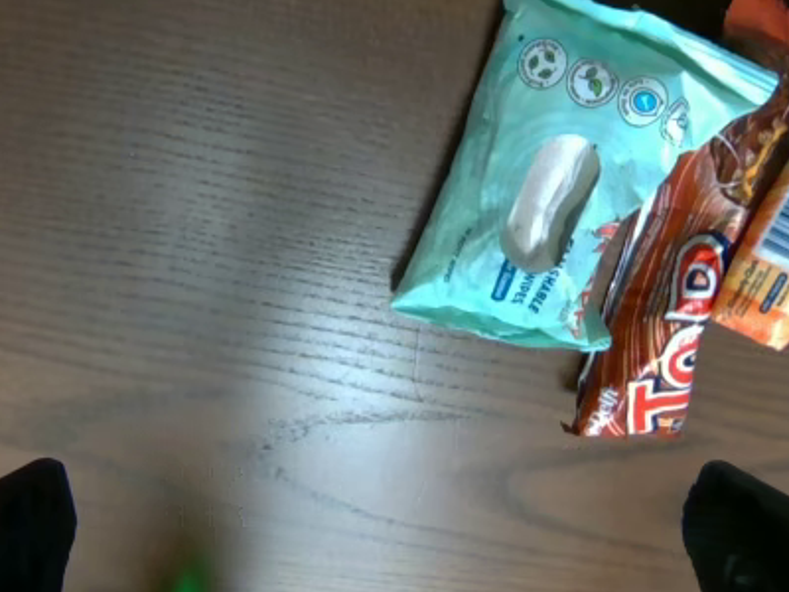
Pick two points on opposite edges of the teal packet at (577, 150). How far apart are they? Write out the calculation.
True size: about 11.4 cm
Edge pixels: (485, 337), (646, 13)
Apparent size = sqrt((646 - 485)^2 + (337 - 13)^2) = 362 px
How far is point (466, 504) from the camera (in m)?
0.31
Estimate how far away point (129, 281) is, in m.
0.24
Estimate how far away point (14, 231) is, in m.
0.23
